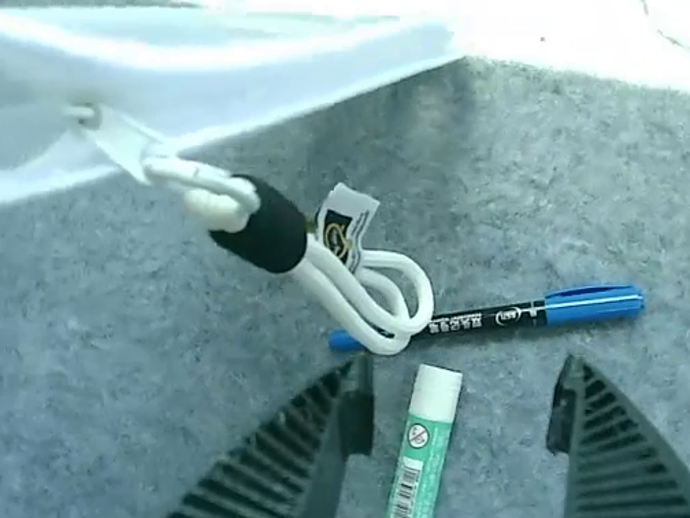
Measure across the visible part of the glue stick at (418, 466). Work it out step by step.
True size ≈ 1.9 cm
Edges: (397, 462), (442, 471)
Size in the image = √((442 − 397)² + (471 − 462)²) = 46 px
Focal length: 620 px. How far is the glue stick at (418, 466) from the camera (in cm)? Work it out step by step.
Depth = focal length × true size / size in the image = 620 × 1.9 / 46 = 25.6 cm
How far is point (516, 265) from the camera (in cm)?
28.3
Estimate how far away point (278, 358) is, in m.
0.30
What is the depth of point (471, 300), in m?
0.28
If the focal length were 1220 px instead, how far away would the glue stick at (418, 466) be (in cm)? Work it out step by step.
Depth = focal length × true size / size in the image = 1220 × 1.9 / 46 = 50.4 cm
